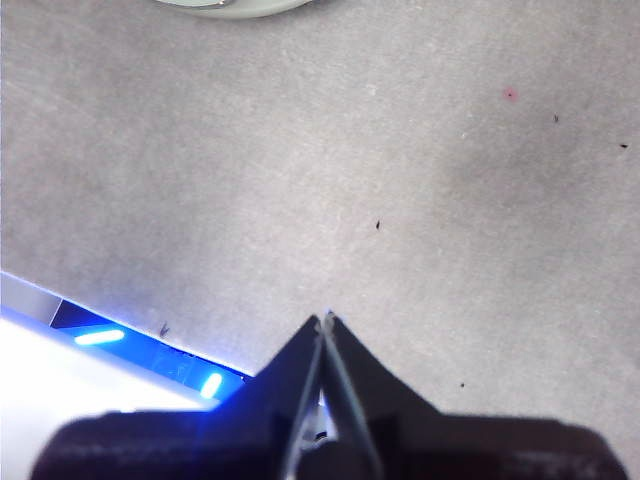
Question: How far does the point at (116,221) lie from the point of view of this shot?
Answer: 31.2 cm

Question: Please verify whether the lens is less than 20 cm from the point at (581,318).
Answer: no

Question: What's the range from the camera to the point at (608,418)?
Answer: 32.1 cm

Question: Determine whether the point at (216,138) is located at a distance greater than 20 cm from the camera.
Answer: yes

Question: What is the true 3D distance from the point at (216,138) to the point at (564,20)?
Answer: 26.6 cm

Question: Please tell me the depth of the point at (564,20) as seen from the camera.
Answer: 33.0 cm

